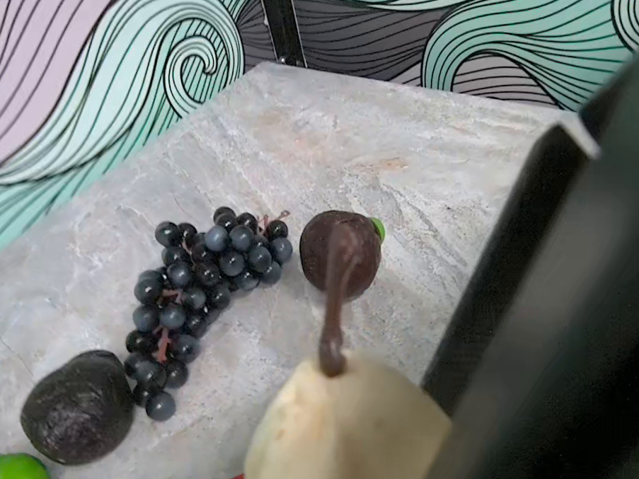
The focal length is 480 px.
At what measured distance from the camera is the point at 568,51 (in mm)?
534

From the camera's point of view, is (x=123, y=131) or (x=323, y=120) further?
(x=123, y=131)

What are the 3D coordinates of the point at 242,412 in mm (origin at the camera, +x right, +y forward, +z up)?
(-51, 314, -109)

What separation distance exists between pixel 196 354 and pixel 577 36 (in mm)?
496

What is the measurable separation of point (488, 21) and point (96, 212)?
48.1 cm

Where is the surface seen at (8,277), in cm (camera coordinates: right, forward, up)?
(-29.0, 48.7, -3.8)

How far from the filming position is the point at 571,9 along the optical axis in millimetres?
514

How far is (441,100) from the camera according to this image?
557mm

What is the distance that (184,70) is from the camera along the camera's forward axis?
0.682 metres

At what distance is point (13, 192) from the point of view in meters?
0.559

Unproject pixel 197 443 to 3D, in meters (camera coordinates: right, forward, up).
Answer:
(-0.078, 0.306, -0.125)

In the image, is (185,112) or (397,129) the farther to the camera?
(185,112)

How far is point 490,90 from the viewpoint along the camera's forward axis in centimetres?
61.7

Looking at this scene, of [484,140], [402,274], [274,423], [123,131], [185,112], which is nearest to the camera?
[274,423]

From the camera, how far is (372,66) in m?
0.712

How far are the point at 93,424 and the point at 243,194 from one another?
26.5 cm

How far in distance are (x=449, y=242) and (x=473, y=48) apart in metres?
0.321

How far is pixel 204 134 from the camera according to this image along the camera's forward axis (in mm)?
619

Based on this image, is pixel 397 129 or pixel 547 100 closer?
pixel 397 129

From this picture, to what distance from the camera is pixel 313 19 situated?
739 millimetres

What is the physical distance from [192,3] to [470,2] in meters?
0.349

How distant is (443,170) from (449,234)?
8.7 cm

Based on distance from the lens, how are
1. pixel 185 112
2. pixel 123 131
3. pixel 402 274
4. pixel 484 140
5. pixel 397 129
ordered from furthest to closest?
1. pixel 185 112
2. pixel 123 131
3. pixel 397 129
4. pixel 484 140
5. pixel 402 274
